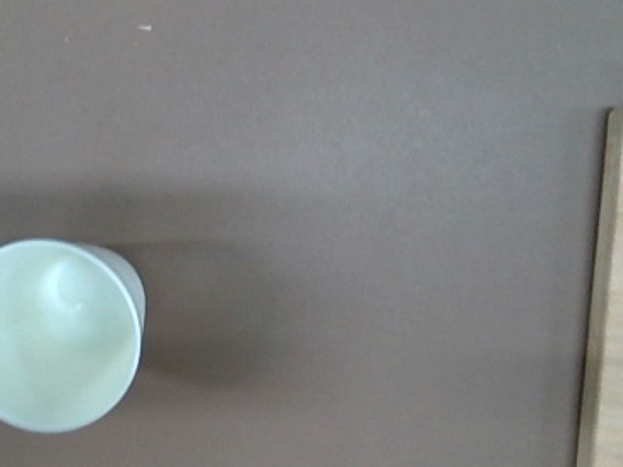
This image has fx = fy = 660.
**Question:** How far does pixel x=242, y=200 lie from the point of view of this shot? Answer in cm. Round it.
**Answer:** Estimated at 33 centimetres.

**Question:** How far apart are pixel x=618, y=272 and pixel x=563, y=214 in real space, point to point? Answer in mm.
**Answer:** Best guess: 37 millimetres.

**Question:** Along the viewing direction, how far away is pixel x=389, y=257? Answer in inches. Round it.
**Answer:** Close to 13 inches.

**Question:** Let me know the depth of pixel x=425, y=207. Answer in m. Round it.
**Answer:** 0.34 metres from the camera.

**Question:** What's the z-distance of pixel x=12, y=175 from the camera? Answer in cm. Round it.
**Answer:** It's roughly 32 centimetres from the lens.

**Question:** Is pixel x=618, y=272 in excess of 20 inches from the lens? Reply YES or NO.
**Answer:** NO

